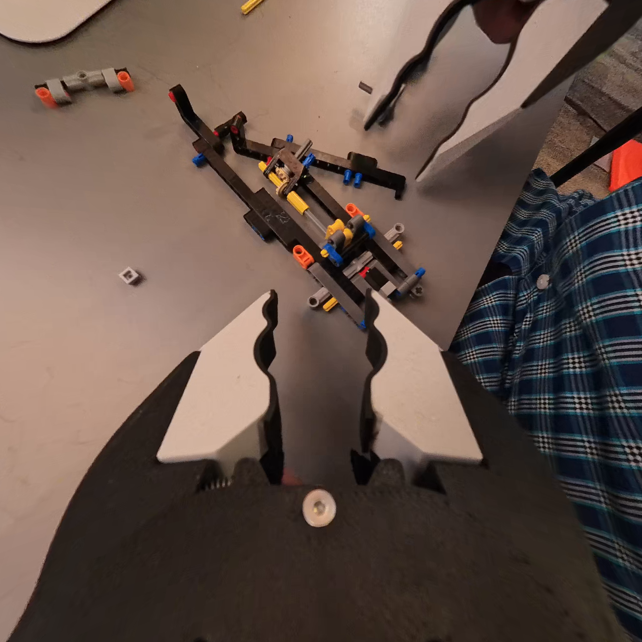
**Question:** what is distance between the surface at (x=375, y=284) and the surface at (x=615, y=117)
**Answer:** About 203.1 cm.

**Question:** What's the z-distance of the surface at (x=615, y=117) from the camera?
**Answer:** Looks like 130.2 cm.

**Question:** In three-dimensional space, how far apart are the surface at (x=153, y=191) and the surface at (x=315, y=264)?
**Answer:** Roughly 11.9 cm in a straight line.

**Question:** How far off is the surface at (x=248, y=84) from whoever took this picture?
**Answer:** Its depth is about 20.8 cm.

